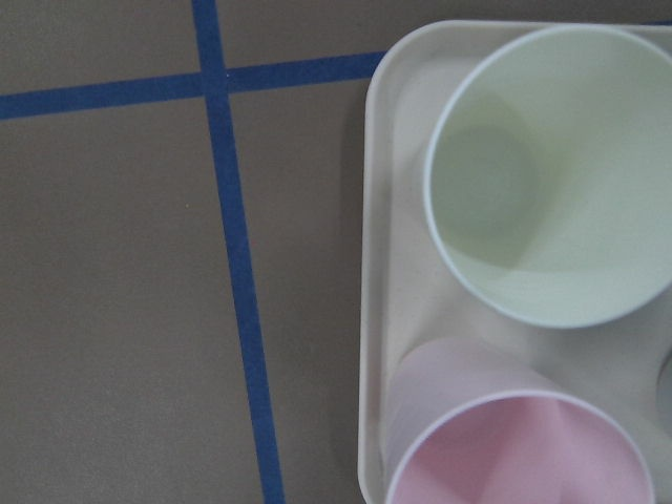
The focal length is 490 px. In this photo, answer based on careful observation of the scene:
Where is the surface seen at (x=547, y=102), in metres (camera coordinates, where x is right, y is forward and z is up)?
(0.075, 0.174, 0.054)

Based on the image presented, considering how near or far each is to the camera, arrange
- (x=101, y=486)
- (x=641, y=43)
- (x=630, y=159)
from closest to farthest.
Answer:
(x=641, y=43) → (x=630, y=159) → (x=101, y=486)

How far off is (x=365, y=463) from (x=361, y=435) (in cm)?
1.3

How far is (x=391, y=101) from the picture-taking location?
19.9 cm

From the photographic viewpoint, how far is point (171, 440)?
0.731 feet

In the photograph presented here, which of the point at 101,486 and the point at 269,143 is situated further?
the point at 101,486

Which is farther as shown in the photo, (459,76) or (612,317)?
(459,76)

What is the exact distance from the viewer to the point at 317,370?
0.716 feet

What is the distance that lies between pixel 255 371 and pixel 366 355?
0.050 m

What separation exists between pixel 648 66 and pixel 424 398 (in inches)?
4.40

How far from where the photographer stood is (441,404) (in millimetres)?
141

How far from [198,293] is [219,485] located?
0.091m

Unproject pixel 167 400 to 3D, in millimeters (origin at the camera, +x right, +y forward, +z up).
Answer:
(-76, 220, -66)

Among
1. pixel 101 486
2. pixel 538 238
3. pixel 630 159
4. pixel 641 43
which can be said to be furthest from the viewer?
pixel 101 486

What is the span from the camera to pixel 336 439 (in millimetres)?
222

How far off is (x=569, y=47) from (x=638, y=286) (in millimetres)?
67

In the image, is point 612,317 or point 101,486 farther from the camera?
point 101,486

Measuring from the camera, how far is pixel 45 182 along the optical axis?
20.7 cm

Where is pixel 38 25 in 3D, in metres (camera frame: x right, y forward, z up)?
(-0.122, 0.198, 0.094)

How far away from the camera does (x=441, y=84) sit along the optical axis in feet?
0.656

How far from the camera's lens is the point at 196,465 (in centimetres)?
22.5

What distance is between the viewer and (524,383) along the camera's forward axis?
140 millimetres

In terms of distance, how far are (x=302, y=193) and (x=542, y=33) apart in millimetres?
112
